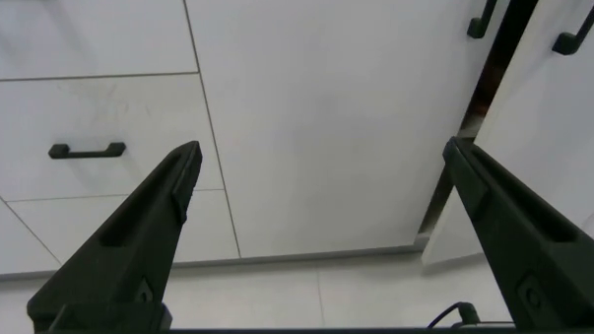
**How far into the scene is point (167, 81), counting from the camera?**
about 0.422 meters

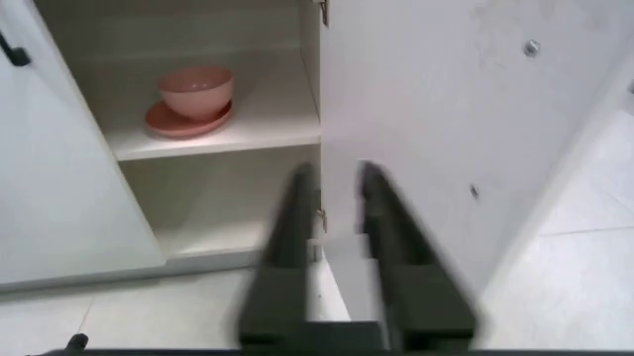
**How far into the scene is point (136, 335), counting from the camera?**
about 0.714 meters

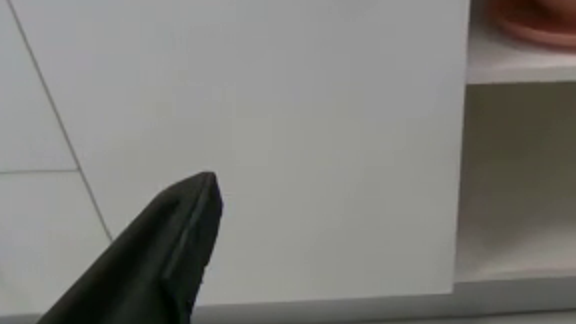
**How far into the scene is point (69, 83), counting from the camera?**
about 0.653 meters

